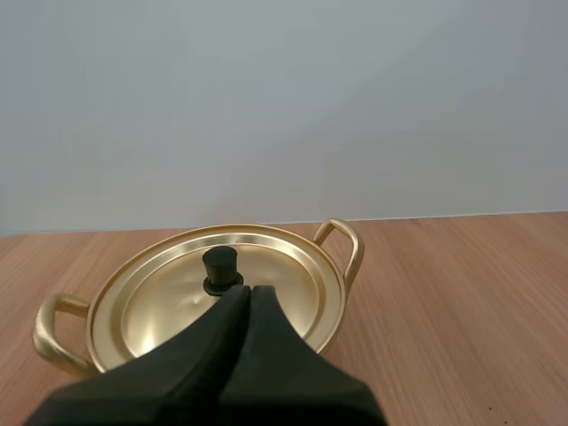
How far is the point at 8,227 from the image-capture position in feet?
1.402

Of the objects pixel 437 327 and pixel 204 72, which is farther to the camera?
pixel 204 72

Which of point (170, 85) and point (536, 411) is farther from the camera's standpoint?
point (170, 85)

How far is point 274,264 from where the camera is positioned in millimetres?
272

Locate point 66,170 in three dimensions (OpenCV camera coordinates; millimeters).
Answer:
(-260, -48, 396)

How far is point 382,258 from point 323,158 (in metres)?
0.134

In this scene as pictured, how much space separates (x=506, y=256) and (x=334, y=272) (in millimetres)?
243

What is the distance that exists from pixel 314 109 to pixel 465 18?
0.175 meters

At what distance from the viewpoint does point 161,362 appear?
0.066 metres

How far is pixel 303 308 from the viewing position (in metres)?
0.229

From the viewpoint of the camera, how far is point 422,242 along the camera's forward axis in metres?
0.405

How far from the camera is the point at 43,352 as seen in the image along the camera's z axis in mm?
168

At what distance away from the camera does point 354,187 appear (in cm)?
43.2

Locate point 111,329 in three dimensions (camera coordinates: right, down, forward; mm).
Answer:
(-106, 69, 202)

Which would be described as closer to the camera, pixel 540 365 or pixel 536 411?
pixel 536 411

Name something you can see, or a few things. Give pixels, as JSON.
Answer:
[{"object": "pot", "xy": [352, 254]}]

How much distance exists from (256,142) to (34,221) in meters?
0.296

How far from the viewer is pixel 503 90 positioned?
0.384 metres
